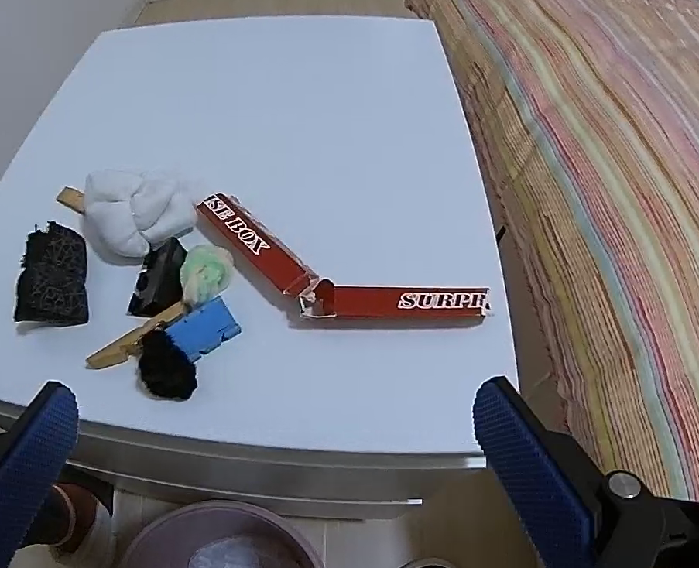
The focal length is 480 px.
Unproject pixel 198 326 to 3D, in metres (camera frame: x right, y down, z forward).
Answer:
(-0.071, 0.021, 0.218)

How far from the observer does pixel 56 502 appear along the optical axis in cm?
41.9

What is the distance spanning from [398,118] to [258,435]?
0.764 ft

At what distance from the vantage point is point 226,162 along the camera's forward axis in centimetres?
29.4

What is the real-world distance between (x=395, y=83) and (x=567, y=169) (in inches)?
9.31

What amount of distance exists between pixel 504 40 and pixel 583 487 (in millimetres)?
677

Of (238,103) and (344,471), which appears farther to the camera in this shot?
(238,103)

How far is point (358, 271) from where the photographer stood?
253 millimetres

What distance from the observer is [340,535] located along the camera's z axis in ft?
1.94

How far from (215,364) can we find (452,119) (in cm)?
23.5

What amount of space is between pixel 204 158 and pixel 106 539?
0.55 metres

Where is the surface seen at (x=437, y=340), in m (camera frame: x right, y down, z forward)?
(0.044, 0.028, 0.233)

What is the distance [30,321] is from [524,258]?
1.482ft

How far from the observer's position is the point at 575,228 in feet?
1.43

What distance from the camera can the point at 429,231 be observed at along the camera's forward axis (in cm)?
26.9

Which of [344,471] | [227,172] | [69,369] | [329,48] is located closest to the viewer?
[69,369]

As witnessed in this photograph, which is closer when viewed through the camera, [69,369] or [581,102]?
[69,369]

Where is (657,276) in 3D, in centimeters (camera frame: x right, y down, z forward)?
(28.8, -0.1, 37.5)

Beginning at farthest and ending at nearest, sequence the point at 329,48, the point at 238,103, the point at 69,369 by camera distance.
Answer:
1. the point at 329,48
2. the point at 238,103
3. the point at 69,369

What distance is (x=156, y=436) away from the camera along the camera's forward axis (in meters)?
0.21

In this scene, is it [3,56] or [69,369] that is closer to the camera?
[69,369]

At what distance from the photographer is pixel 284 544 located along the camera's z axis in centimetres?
53.3

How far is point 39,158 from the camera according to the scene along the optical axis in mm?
295
